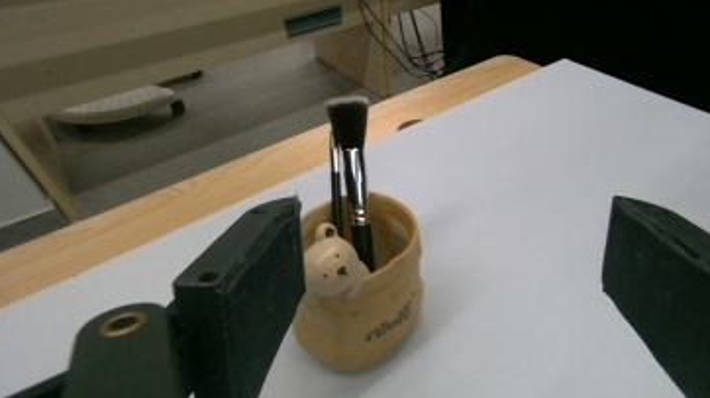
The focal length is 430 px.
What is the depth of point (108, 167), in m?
1.480
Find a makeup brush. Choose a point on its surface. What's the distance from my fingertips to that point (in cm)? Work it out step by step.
Where the fingertips would meet: at (447, 225), depth ~ 11.4 cm
Makeup brush: at (348, 108), depth ~ 24.4 cm
Ahead = object depth - fingertip depth = 24.4 - 11.4 = 13.0 cm
Right of the fingertips ~ -4.6 cm
Down from the fingertips ~ -5.8 cm
Straight-line distance = sqrt(ahead**2 + right**2 + down**2) = sqrt(13.0**2 + (-4.6)**2 + (-5.8)**2) = 15.0 cm
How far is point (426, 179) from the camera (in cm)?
39.6
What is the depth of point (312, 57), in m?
2.127
